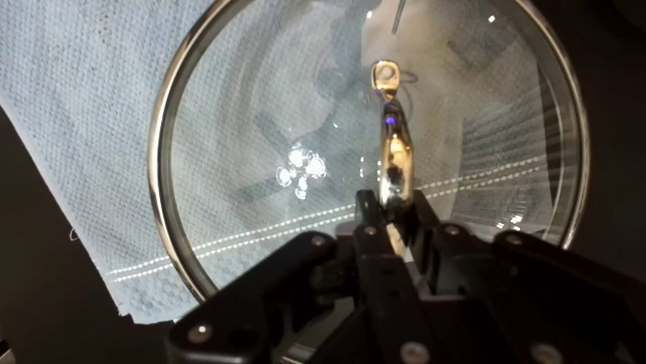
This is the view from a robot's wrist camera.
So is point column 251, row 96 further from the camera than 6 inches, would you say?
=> Yes
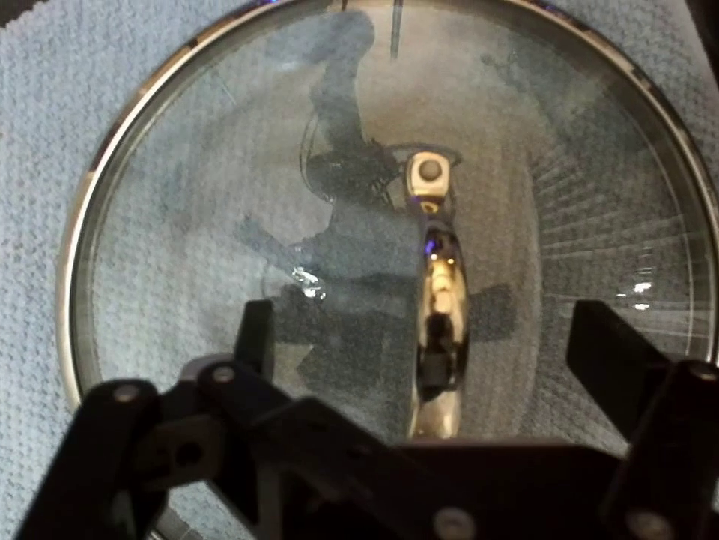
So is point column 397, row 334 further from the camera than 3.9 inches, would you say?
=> Yes
